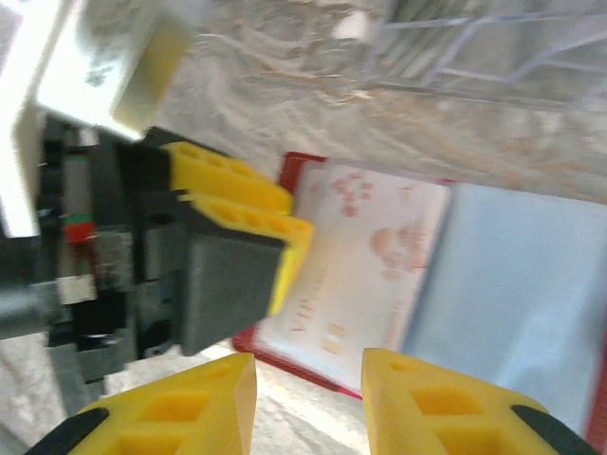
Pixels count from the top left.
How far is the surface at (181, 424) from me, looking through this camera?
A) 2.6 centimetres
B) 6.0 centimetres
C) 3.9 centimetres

B

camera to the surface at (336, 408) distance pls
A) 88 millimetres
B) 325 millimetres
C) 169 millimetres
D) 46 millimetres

C

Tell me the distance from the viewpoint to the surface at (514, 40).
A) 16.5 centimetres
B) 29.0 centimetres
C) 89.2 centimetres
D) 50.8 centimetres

A

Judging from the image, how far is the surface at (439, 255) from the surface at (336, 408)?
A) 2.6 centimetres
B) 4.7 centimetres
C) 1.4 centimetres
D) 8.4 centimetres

D

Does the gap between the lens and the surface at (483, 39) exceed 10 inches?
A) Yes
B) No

B

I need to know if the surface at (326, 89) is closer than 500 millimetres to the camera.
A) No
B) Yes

B

